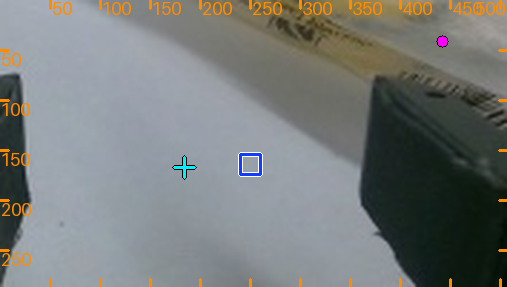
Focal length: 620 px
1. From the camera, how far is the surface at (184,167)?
0.164 m
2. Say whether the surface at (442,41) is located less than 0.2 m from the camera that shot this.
Yes
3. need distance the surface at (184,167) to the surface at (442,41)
0.069 m
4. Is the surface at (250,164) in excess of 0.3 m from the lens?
No
